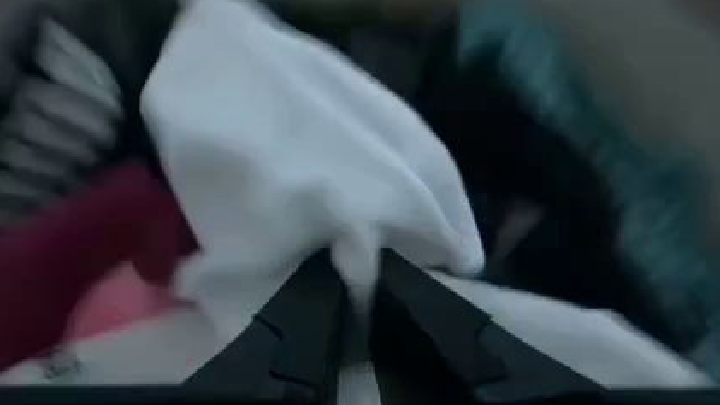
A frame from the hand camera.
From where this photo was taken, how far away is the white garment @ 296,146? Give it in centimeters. 10.9
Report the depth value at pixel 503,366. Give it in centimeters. 6.4
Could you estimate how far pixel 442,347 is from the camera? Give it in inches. 2.7
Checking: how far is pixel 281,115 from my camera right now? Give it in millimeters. 113
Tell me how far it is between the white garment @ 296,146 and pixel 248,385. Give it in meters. 0.060
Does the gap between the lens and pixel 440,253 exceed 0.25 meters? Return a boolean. False
